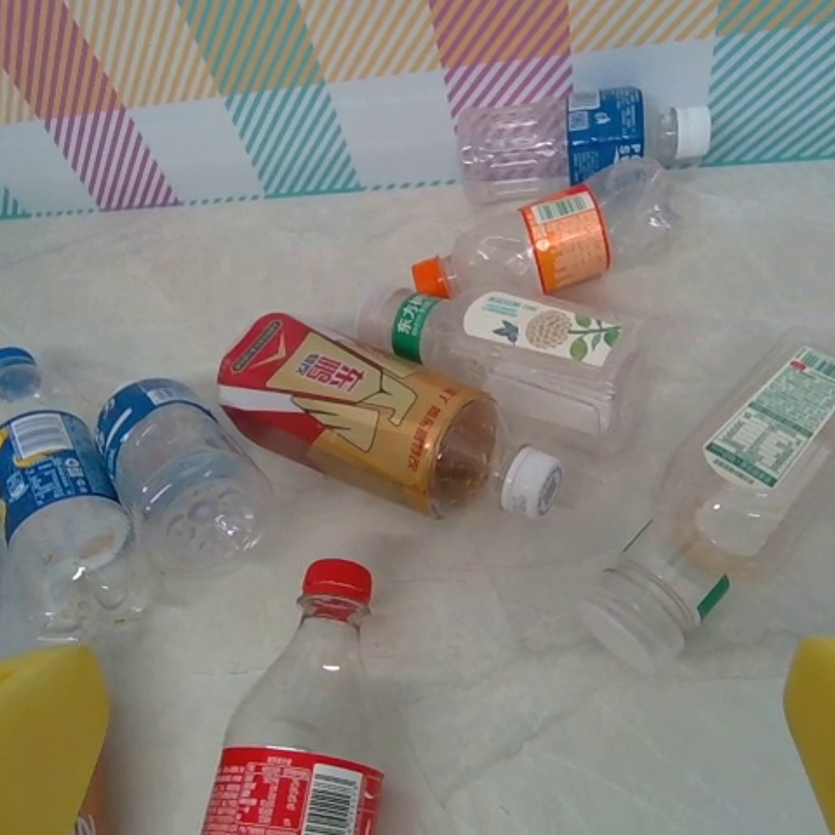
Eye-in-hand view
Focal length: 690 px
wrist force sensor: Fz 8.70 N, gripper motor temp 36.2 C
Query: For alignment with the blue-labelled bottle @ x=588, y=136, would you move the gripper left or right? Format: JSON
Result: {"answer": "right"}
Query: Give the distance from the end effector fingertips to the white cap @ x=533, y=484. I need it in cm. Format: JSON
Result: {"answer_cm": 21.0}
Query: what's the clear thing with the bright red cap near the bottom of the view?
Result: a plastic drink bottle
Query: Measured only along the gripper's pointing direction, how far away from the fingertips is the blue-labelled bottle @ x=588, y=136? I need it in cm. Format: JSON
Result: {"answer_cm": 39.4}
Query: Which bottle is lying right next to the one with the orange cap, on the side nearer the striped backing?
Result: the blue-labelled bottle with a white cap
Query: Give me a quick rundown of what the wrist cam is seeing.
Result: Several clear plastic drink bottles with various labels are scattered on a pale, marble-look surface. A striped, multicoloured patterned backing runs along the top of the view. Two yellow gripper fingers show at the lower left and right edges.
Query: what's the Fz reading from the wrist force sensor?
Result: 8.70 N
Query: how far is the blue-labelled bottle @ x=588, y=136 off the gripper line vertically in the hand cam
I need it in cm. Format: JSON Positive means down.
Result: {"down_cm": -4.3}
